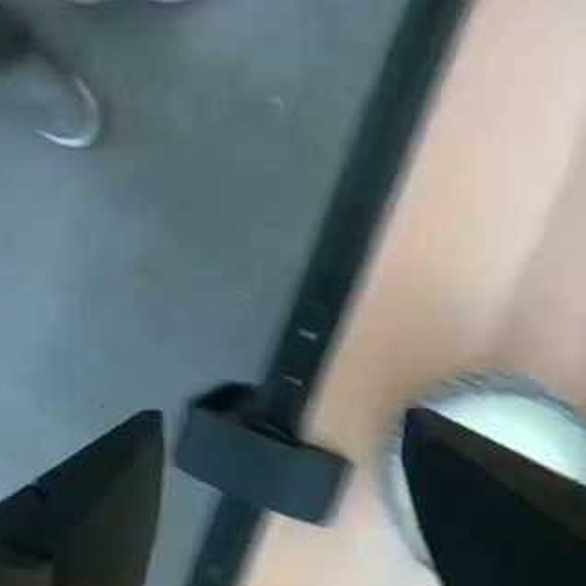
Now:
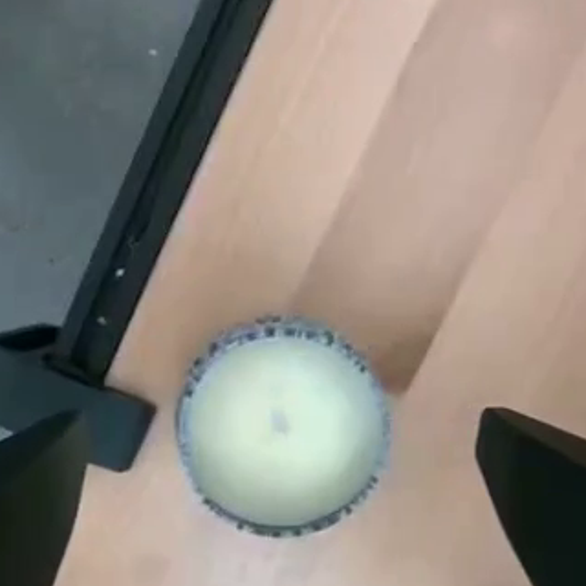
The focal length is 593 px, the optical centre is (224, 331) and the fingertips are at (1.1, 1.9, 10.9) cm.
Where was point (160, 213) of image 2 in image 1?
[340, 275]
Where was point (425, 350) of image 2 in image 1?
out of view
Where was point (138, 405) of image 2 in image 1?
[335, 461]
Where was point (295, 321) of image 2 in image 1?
[496, 380]
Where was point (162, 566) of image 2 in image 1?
out of view
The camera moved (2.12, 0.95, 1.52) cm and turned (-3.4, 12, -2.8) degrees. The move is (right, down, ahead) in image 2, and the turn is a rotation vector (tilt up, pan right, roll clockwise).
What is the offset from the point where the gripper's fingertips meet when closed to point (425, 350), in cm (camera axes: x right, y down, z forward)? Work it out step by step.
Same point in image 1: out of view, so can't triangulate
Depth by eye ~ 19.2 cm
Right of the camera = (x - centre x) * depth / focal length = (425 - 224) * 19.2 / 593 = 6.5 cm
Down from the camera = (y - centre y) * depth / focal length = (350 - 331) * 19.2 / 593 = 0.6 cm
Offset = (right, down, depth) - fingertips = (6.5, 0.6, 19.2) - (1.1, 1.9, 10.9) = (5.4, -1.3, 8.3) cm
Between the fingers? no
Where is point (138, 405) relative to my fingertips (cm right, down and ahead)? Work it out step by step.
Same point in image 1: (335, 461)
Lens distortion: small
Corrected for the turn = (335, 461) rotated by (3.4, -12, 2.8) degrees = (204, 425)
Parallax in x = 204 - 138 = 66 px
Pixels from centre = 204 - 224 = -20 px
Depth = (focal length * move right - pixels from centre * move ahead) / parallax = (593 * 2.12 - (-20) * 1.52) / 66 = (1257.16 - (-30.4)) / 66 = 1287.56 / 66 = 19.5 cm
Right of the camera = (x - centre x) * depth / focal length = (138 - 224) * 19.5 / 593 = -2.8 cm
Down from the camera = (y - centre y) * depth / focal length = (405 - 331) * 19.5 / 593 = 2.4 cm
Offset = (right, down, depth) - fingertips = (-2.8, 2.4, 19.5) - (1.1, 1.9, 10.9) = (-3.9, 0.5, 8.6) cm
Between the fingers? no
